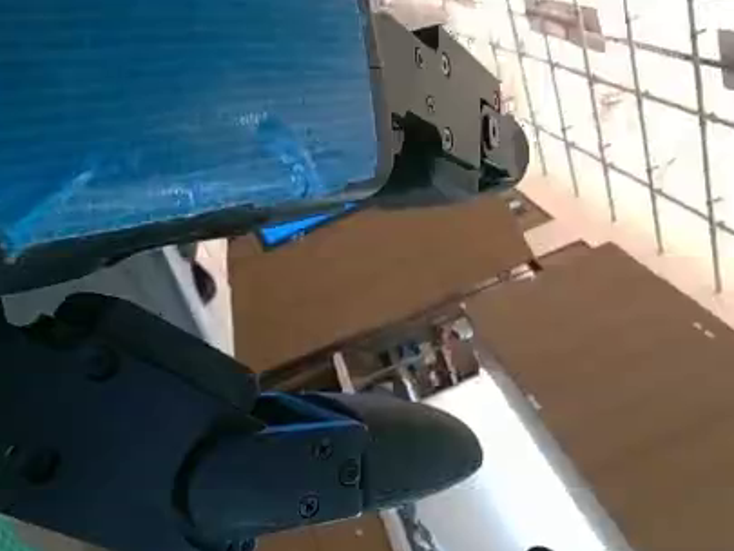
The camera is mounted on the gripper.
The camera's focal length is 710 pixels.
Of the spot at column 301, row 550 and the spot at column 272, row 301, the shallower in depth is the spot at column 301, row 550.
In this photo, of the spot at column 281, row 318 and the spot at column 506, row 406, the one closer to the camera is the spot at column 506, row 406.
The segment joining the spot at column 702, row 183 and the spot at column 301, row 550 has a length of 2.56m.
From the viewpoint of this photo, the spot at column 421, row 376 is 3.72m away.
The distance between the lens and the spot at column 702, row 183 is 3.48m.
From the lens, the spot at column 564, row 386 is about 2.81m away.
